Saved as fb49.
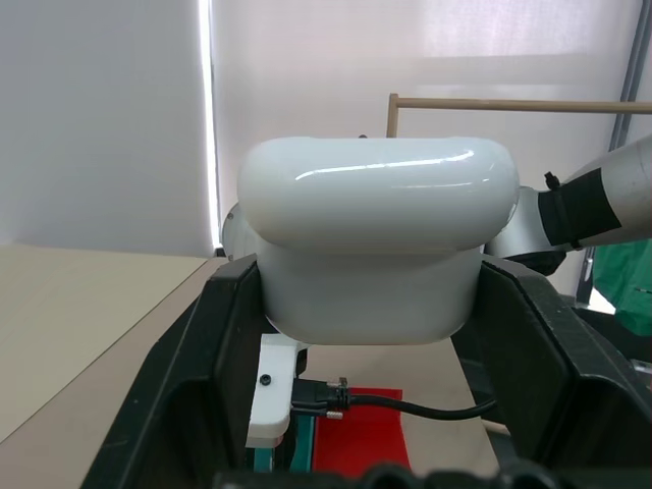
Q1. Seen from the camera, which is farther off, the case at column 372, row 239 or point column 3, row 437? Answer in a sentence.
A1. Of the pair the case at column 372, row 239 and point column 3, row 437, the one farther out is point column 3, row 437.

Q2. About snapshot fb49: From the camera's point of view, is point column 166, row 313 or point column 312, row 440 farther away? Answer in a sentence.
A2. Measured from the camera, the farther of point column 312, row 440 and point column 166, row 313 is point column 166, row 313.

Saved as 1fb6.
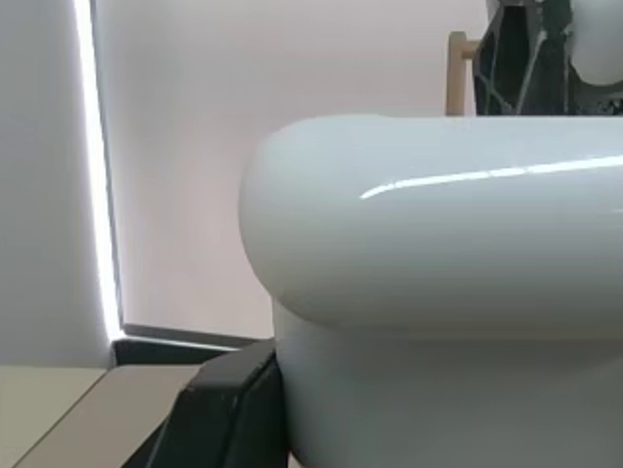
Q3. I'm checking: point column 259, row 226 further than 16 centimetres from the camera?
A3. No.

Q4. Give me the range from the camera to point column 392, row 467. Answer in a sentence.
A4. In this image, the depth of point column 392, row 467 is roughly 8.9 centimetres.

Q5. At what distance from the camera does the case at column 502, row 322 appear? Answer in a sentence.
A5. Relative to the camera, the case at column 502, row 322 sits at a depth of 7.5 centimetres.

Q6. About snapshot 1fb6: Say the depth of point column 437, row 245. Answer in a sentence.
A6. The distance between the camera and point column 437, row 245 comes out to 7.2 centimetres.

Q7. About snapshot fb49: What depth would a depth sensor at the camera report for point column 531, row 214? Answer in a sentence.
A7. In camera coordinates, point column 531, row 214 has a depth of 29.9 centimetres.

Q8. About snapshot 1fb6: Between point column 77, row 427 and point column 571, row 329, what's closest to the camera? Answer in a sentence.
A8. Looking at point column 77, row 427 and point column 571, row 329, the camera sits closer to point column 571, row 329.

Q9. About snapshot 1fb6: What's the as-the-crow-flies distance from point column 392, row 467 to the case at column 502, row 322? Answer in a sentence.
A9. A string stretched from point column 392, row 467 to the case at column 502, row 322 would measure 2.6 centimetres.

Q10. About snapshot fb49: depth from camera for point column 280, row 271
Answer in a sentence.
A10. Point column 280, row 271 is at a depth of 8.8 centimetres.

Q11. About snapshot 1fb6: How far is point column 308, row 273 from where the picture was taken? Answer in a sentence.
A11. Point column 308, row 273 sits 7.5 centimetres from the camera.

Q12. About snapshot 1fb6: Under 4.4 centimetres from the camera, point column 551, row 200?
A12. No.

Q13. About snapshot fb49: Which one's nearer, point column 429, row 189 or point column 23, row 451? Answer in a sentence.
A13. Between point column 23, row 451 and point column 429, row 189, the nearer to the camera turns out to be point column 429, row 189.

